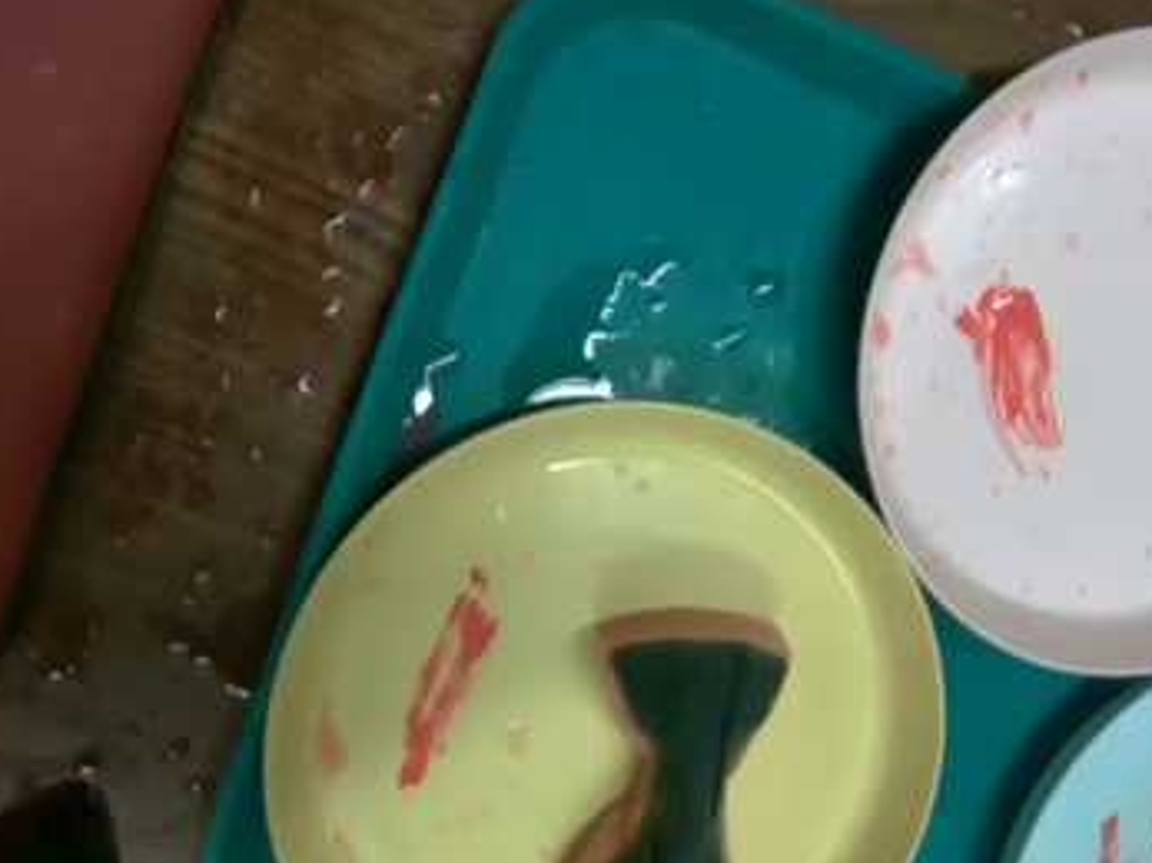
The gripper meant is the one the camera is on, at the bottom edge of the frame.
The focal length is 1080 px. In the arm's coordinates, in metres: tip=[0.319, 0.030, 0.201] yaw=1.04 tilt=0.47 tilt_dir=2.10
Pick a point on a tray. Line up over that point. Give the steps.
Tray: at (702, 131)
Where the gripper would land: (456, 544)
Offset right in the image ≈ 0.067 m
Offset up in the image ≈ 0.115 m
Image right, in the arm's axes = (cos(yaw), sin(yaw)) = (cos(1.04), sin(1.04)) = (0.506, 0.862)
Image up, in the arm's axes = (-sin(yaw), cos(yaw)) = (-0.862, 0.506)
Move = offset right × image right + offset up × image up = 0.067 × (0.506, 0.862) + 0.115 × (-0.862, 0.506) = (-0.065, 0.116) m
New position = tip + move = (0.319, 0.030) + (-0.065, 0.116) = (0.254, 0.146) m
Distance to move = √((-0.065)² + 0.116²) = 0.133 m
Lined up already (within 0.02 m)? 0.133 ≥ 0.02, so no
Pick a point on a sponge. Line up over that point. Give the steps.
Sponge: at (695, 662)
Where the gripper would land: (456, 544)
Offset right in the image ≈ 0.060 m
Offset up in the image ≈ -0.030 m
Image right, in the arm's axes = (cos(yaw), sin(yaw)) = (cos(1.04), sin(1.04)) = (0.506, 0.862)
Image up, in the arm's axes = (-sin(yaw), cos(yaw)) = (-0.862, 0.506)
Move = offset right × image right + offset up × image up = 0.060 × (0.506, 0.862) + (-0.030) × (-0.862, 0.506) = (0.056, 0.037) m
New position = tip + move = (0.319, 0.030) + (0.056, 0.037) = (0.375, 0.067) m
Distance to move = √(0.056² + 0.037²) = 0.067 m
Lined up already (within 0.02 m)? 0.067 ≥ 0.02, so no
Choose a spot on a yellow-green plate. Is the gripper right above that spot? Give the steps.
Yellow-green plate: at (615, 509)
Where the gripper would land: (456, 544)
Offset right in the image ≈ 0.044 m
Offset up in the image ≈ 0.008 m
Image right, in the arm's axes = (cos(yaw), sin(yaw)) = (cos(1.04), sin(1.04)) = (0.506, 0.862)
Image up, in the arm's axes = (-sin(yaw), cos(yaw)) = (-0.862, 0.506)
Move = offset right × image right + offset up × image up = 0.044 × (0.506, 0.862) + 0.008 × (-0.862, 0.506) = (0.015, 0.042) m
New position = tip + move = (0.319, 0.030) + (0.015, 0.042) = (0.334, 0.072) m
Distance to move = √(0.015² + 0.042²) = 0.045 m
Lined up (within 0.02 m)? 0.045 ≥ 0.02, so no
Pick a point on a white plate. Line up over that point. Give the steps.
White plate: at (1130, 469)
Where the gripper would land: (456, 544)
Offset right in the image ≈ 0.206 m
Offset up in the image ≈ 0.020 m
Image right, in the arm's axes = (cos(yaw), sin(yaw)) = (cos(1.04), sin(1.04)) = (0.506, 0.862)
Image up, in the arm's axes = (-sin(yaw), cos(yaw)) = (-0.862, 0.506)
Move = offset right × image right + offset up × image up = 0.206 × (0.506, 0.862) + 0.020 × (-0.862, 0.506) = (0.087, 0.188) m
New position = tip + move = (0.319, 0.030) + (0.087, 0.188) = (0.406, 0.218) m
Distance to move = √(0.087² + 0.188²) = 0.207 m
Lined up already (within 0.02 m)? 0.207 ≥ 0.02, so no
